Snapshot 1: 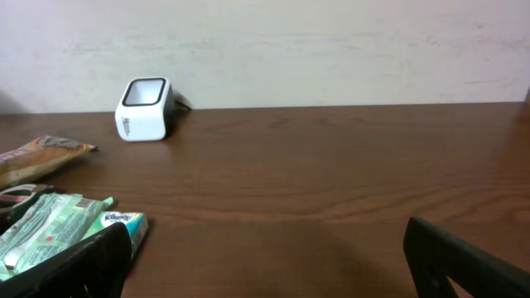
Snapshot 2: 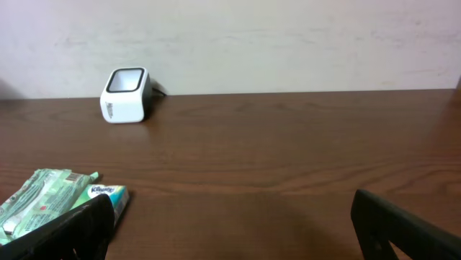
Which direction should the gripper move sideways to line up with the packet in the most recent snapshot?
left

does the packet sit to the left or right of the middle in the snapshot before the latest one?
left

